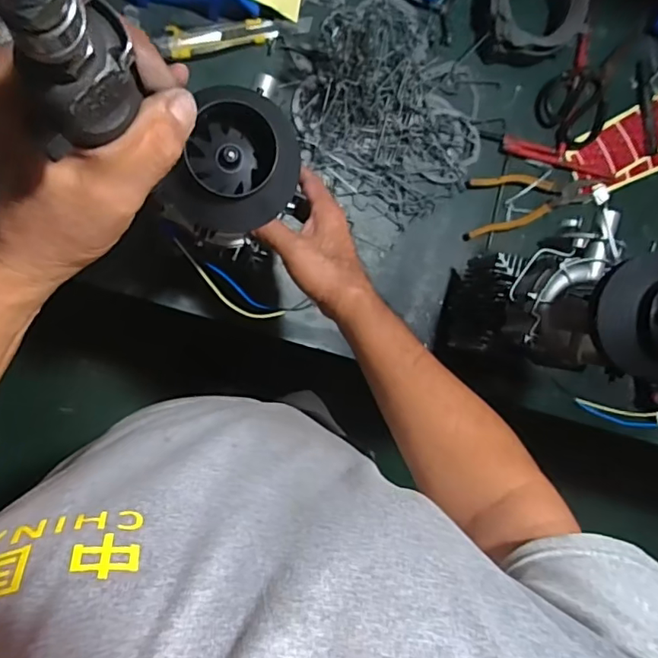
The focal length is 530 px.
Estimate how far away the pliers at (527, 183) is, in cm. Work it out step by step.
Edges: (463, 237), (607, 184)
Real span across the line of sight: about 21.9 cm
Span in pixels = sqrt((607 - 463)^2 + (237 - 184)^2) = 153 px
Distance from the camera = focal length * real span / span in pixels = 530 * 21.9 / 153 = 75.9 cm
